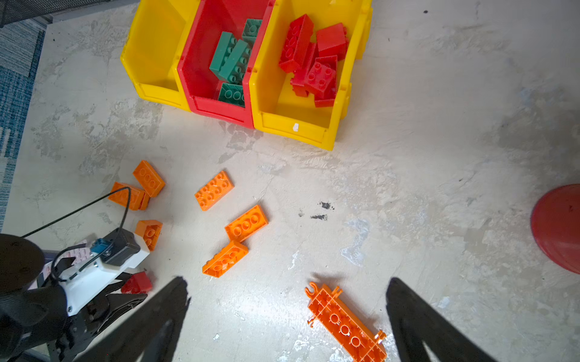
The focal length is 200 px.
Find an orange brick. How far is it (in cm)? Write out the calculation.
Pixel: (252, 220)
Edge pixels: (229, 237), (263, 213)
Apparent span = sqrt((263 - 229)^2 + (237 - 213)^2) = 42 px
Actual span ≈ 6.5 cm
Distance = focal length * actual span / apparent span = 200 * 6.5 / 42 = 31.0 cm
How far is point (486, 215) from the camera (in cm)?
24.5
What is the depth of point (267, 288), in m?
0.300
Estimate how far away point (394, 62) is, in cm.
29.5
